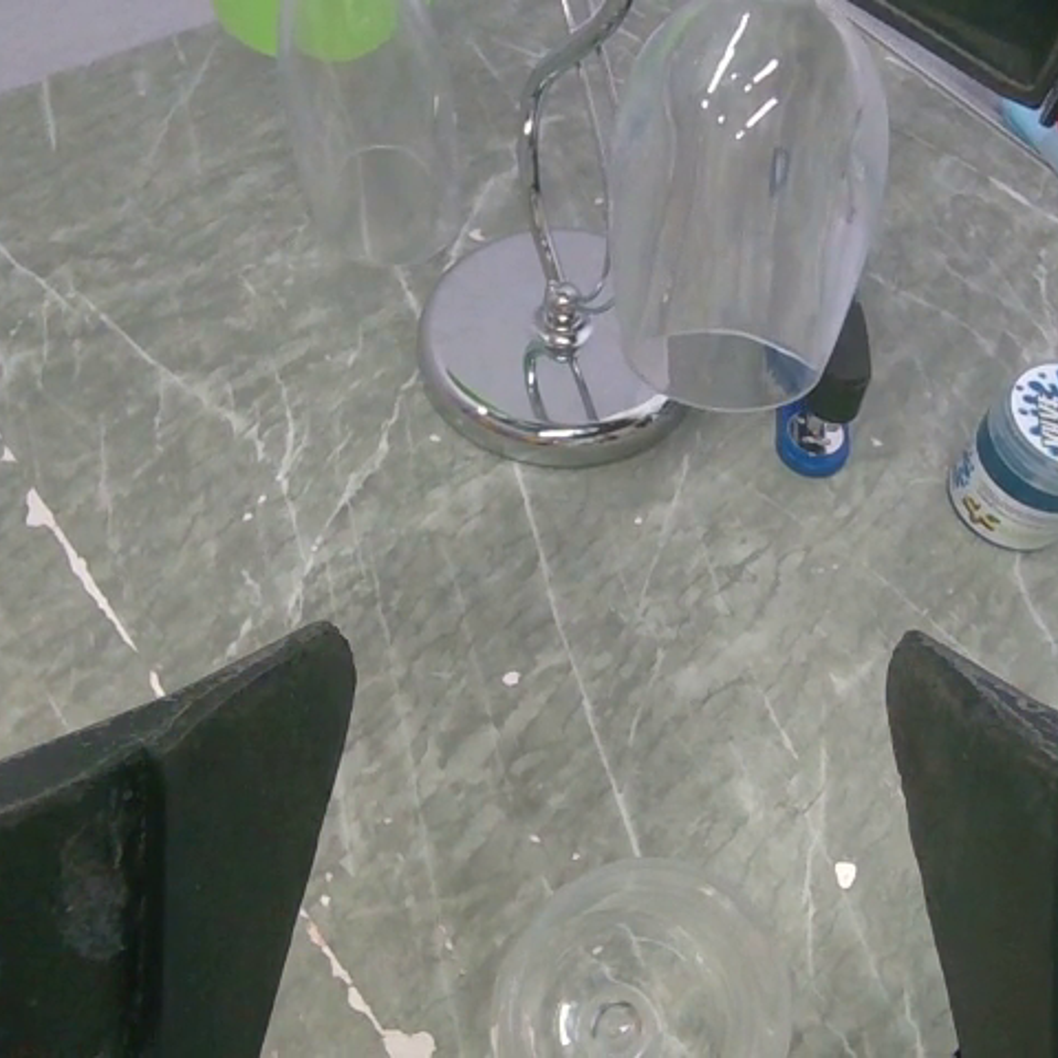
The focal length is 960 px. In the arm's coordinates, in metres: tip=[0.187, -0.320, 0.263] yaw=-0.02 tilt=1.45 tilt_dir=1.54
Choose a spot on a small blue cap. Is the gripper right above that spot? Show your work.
Small blue cap: pixel (807, 439)
Going straight down, the gripper lands at: (561, 932)
Offset right in the image ~ 0.105 m
Offset up in the image ~ 0.227 m
Image right, in the arm's axes = (cos(yaw), sin(yaw)) = (cos(-0.02), sin(-0.02)) = (1.000, -0.020)
Image up, in the arm's axes = (-sin(yaw), cos(yaw)) = (0.020, 1.000)
Move = offset right * image right + offset up * image up = 0.105 * (1.000, -0.020) + 0.227 * (0.020, 1.000) = (0.110, 0.225) m
Target = tip + move = (0.187, -0.320) + (0.110, 0.225) = (0.297, -0.095) m
Distance to move = sqrt(0.110**2 + 0.225**2) = 0.250 m
Lined up (within 0.02 m)? 0.250 >= 0.02, so no
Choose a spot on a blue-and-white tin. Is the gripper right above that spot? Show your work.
Blue-and-white tin: pixel (1045, 455)
Going straight down, the gripper lands at: (561, 932)
Offset right in the image ~ 0.195 m
Offset up in the image ~ 0.187 m
Image right, in the arm's axes = (cos(yaw), sin(yaw)) = (cos(-0.02), sin(-0.02)) = (1.000, -0.020)
Image up, in the arm's axes = (-sin(yaw), cos(yaw)) = (0.020, 1.000)
Move = offset right * image right + offset up * image up = 0.195 * (1.000, -0.020) + 0.187 * (0.020, 1.000) = (0.199, 0.183) m
Target = tip + move = (0.187, -0.320) + (0.199, 0.183) = (0.386, -0.137) m
Distance to move = sqrt(0.199**2 + 0.183**2) = 0.270 m
Lined up (within 0.02 m)? 0.270 >= 0.02, so no
